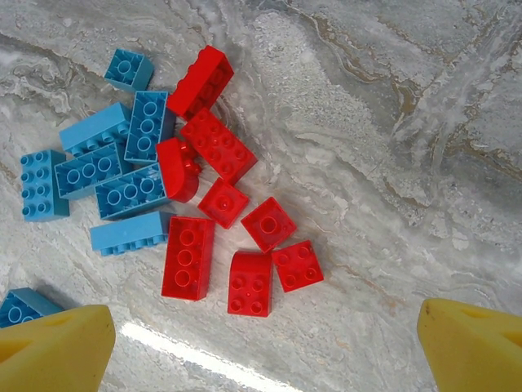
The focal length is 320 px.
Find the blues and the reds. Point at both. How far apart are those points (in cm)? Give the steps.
Blues: at (120, 171), depth ≈ 27.2 cm
Reds: at (214, 145), depth ≈ 26.6 cm
Gap in the image plane ≈ 8.3 cm
Depth gap = 27.2 − 26.6 = 0.6 cm
Straight-line distance = √(gap in the image plane² + depth gap²) = √(8.3² + 0.6²) = 8.3 cm
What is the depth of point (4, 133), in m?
0.331
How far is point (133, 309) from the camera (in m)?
0.277
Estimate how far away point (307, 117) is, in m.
0.276
